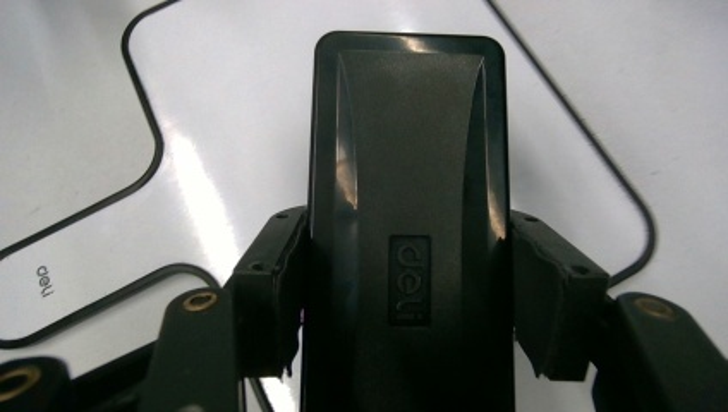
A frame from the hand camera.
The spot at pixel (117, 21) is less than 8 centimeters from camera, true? no
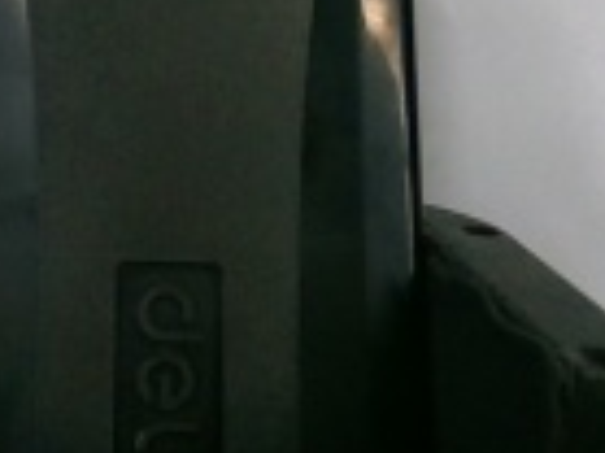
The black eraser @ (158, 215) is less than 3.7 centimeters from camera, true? no
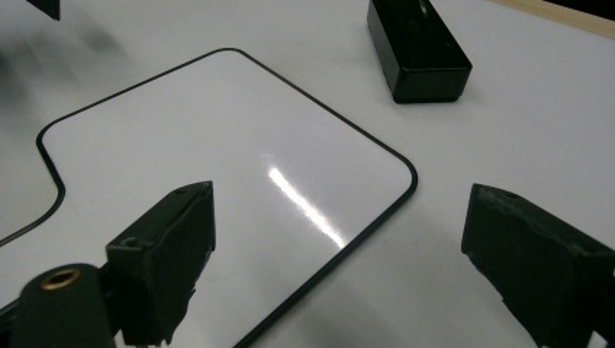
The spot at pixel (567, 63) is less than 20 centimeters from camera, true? no
